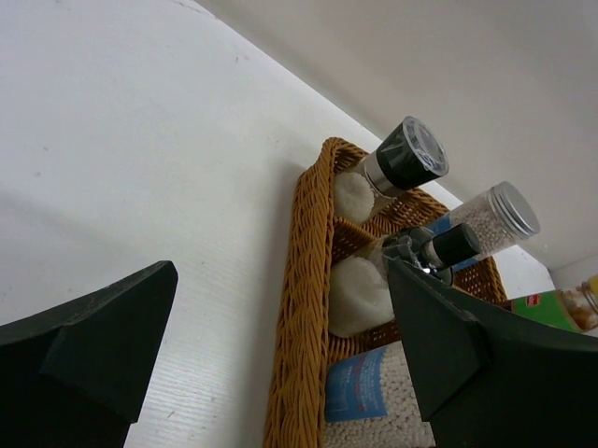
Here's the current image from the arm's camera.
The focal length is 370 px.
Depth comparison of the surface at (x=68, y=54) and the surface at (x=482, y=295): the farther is the surface at (x=482, y=295).
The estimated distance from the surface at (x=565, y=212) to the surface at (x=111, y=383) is 866 mm.
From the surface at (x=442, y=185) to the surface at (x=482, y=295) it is 306 mm.
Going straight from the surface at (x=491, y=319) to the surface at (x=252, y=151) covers 343 mm.
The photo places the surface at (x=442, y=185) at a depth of 708 mm.
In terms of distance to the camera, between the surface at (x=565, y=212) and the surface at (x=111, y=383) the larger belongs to the surface at (x=565, y=212).
